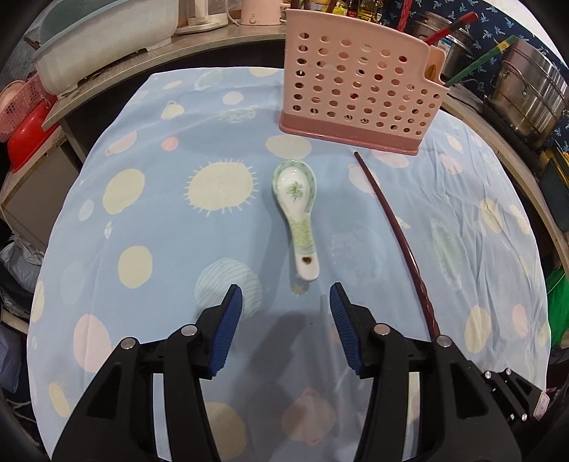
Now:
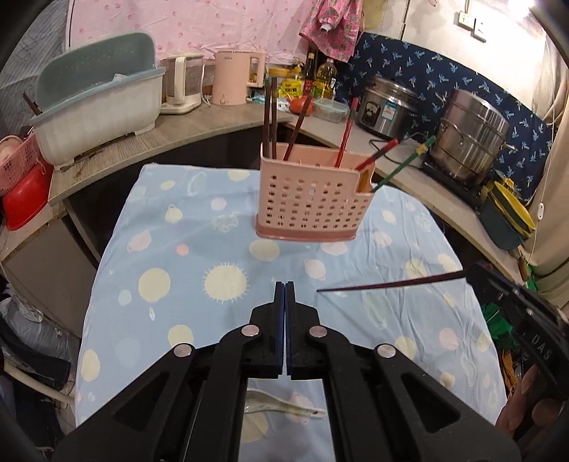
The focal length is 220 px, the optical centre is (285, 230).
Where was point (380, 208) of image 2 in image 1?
[443, 131]
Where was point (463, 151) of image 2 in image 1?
[526, 102]
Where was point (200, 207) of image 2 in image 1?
[207, 101]
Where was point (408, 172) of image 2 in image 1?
[468, 110]
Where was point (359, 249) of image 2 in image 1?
[423, 168]
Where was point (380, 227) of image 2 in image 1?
[447, 151]
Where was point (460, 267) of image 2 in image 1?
[530, 228]
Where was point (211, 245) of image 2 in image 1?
[211, 138]
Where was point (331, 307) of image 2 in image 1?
[389, 239]
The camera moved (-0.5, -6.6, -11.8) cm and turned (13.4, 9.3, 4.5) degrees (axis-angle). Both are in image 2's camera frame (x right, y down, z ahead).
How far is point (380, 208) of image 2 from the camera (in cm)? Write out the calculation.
In image 1: (443, 131)
Lens distortion: too large to triangulate
Depth by eye: about 47.1 cm
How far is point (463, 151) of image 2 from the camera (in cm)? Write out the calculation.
In image 1: (526, 102)
Lens distortion: too large to triangulate
Depth by eye: about 51.5 cm
